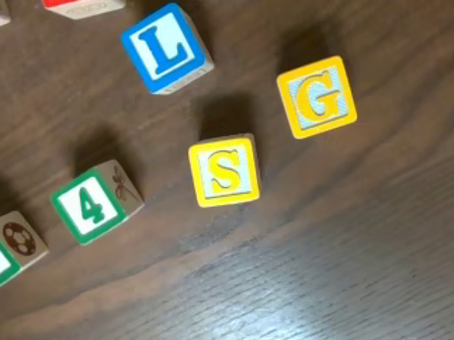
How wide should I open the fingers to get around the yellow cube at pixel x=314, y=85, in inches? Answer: 1.1
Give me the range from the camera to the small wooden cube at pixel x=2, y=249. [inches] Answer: 9.2
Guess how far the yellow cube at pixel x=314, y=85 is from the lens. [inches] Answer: 8.0
